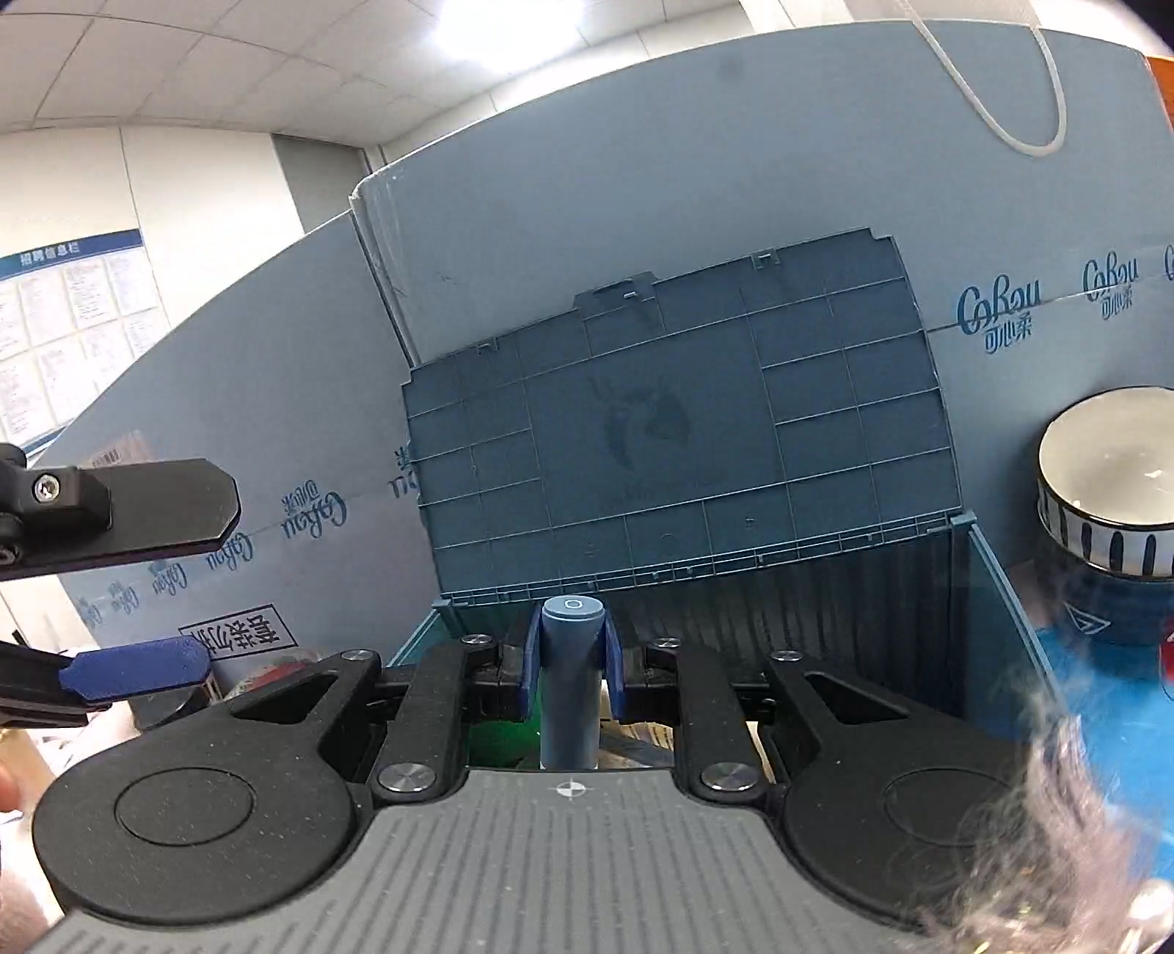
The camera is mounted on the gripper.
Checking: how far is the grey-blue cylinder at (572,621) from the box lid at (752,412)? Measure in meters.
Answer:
Approx. 0.098 m
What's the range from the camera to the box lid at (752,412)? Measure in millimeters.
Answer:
Approx. 171 mm
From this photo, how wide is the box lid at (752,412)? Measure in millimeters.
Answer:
Approx. 106 mm
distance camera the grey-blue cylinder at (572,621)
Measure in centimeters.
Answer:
Approx. 11.4 cm
